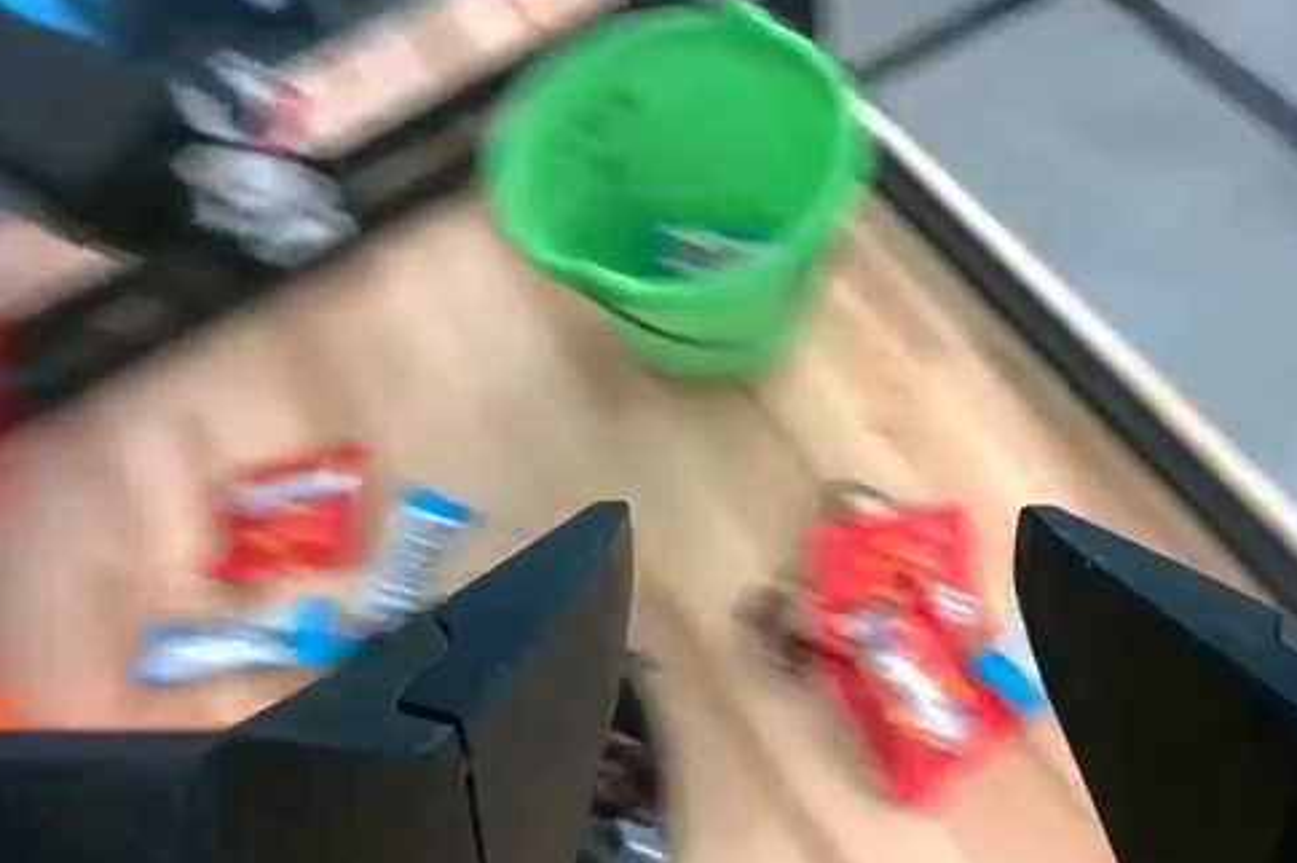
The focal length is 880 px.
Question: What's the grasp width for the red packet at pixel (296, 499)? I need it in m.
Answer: Around 0.074 metres, I'd say.

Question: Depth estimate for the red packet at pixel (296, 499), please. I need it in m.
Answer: The camera is 0.465 metres from the red packet at pixel (296, 499).

